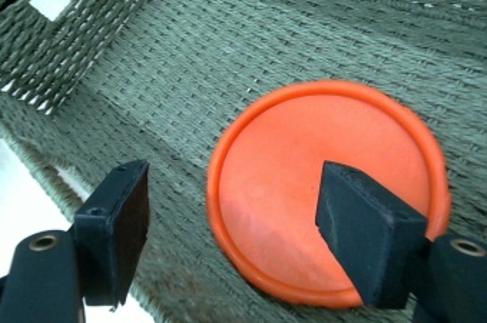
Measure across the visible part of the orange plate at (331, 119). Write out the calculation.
Real size ~ 14.8 cm
Edges: (236, 266), (411, 112)
Size in pixels = sqrt((411 - 236)**2 + (266 - 112)**2) = 233 px
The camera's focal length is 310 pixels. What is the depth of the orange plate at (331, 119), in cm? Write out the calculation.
Depth = focal length * real size / size in pixels = 310 * 14.8 / 233 = 19.7 cm
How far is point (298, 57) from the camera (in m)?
0.263
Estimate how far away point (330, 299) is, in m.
0.184
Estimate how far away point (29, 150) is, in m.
0.190
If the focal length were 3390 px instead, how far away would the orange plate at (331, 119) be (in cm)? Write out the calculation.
Depth = focal length * real size / size in pixels = 3390 * 14.8 / 233 = 215.3 cm
